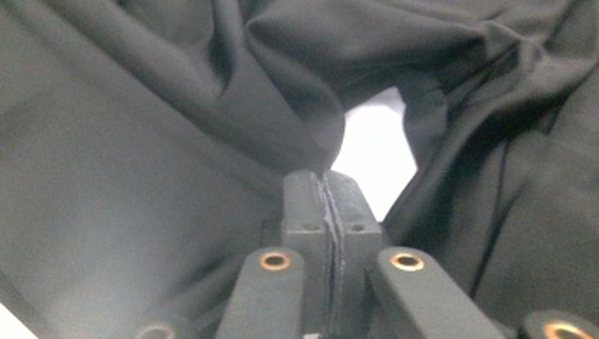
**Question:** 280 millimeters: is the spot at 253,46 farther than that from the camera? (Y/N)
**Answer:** N

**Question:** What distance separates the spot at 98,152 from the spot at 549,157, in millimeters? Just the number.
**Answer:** 154

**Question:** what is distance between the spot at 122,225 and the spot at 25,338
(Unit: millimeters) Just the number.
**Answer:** 35

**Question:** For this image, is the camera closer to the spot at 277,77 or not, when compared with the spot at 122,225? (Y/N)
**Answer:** N

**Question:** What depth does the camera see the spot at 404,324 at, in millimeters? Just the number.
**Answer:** 58

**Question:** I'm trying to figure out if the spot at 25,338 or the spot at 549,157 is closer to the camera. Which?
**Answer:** spot at 25,338

